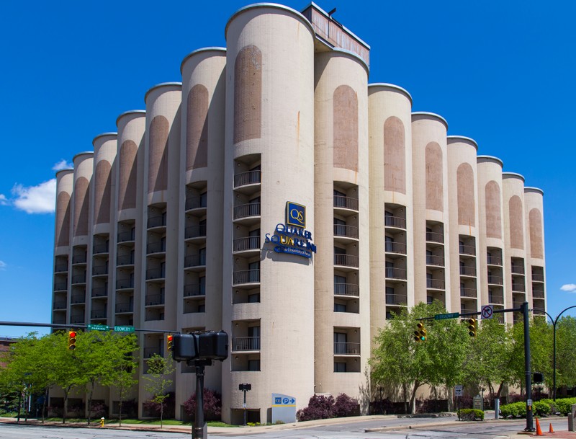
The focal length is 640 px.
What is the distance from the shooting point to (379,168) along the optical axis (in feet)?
209

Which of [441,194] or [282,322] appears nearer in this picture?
[282,322]

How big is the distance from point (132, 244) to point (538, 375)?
44664mm

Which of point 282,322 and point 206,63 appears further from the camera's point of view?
point 206,63

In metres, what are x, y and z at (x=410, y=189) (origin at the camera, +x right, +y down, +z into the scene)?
(12.48, -3.02, 65.62)

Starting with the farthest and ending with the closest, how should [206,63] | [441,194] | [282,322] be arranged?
[441,194], [206,63], [282,322]

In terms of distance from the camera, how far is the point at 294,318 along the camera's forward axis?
4978 cm

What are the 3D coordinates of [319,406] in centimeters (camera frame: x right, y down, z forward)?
(244, 1457, 4997)

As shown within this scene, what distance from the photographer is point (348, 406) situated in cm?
5238

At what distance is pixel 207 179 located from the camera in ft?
186

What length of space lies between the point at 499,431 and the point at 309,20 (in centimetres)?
4185

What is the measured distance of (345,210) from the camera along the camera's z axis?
2280 inches

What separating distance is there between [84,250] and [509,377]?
169 ft

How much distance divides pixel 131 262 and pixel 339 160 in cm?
2608

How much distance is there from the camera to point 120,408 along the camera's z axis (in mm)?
58062

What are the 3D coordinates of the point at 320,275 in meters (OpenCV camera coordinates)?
(2.84, 4.81, 55.66)

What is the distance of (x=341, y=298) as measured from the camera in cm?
5675

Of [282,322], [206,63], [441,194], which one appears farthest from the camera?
[441,194]

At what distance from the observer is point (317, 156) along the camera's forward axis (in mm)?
58031

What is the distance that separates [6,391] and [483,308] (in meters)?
59.7

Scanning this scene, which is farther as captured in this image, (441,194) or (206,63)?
(441,194)

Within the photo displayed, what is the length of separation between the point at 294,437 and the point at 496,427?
47.9ft

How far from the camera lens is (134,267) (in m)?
66.8
